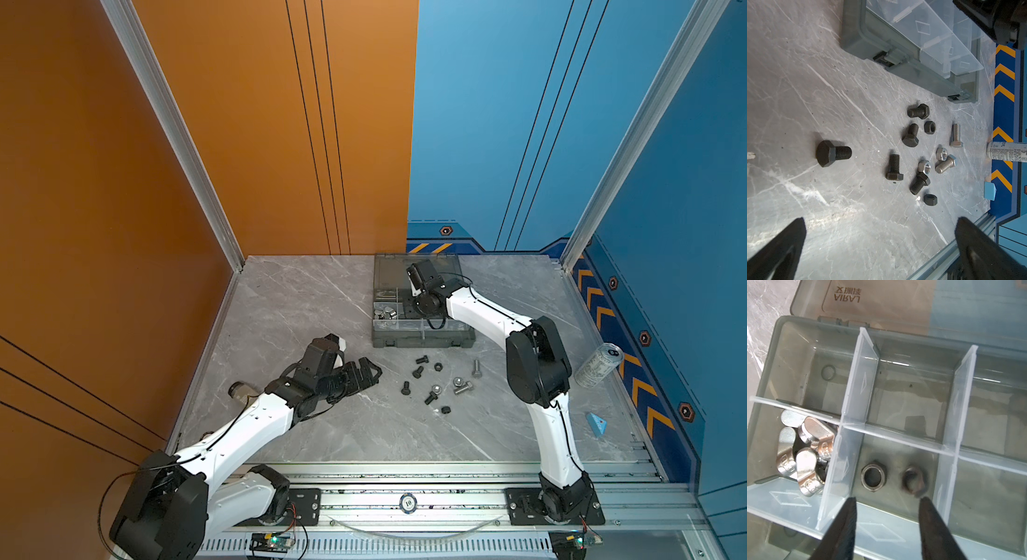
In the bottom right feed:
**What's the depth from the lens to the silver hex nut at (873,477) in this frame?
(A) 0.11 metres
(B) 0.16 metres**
(B)

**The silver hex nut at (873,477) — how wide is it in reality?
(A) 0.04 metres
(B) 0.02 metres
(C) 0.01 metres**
(B)

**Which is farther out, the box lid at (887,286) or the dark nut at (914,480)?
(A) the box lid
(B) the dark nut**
(A)

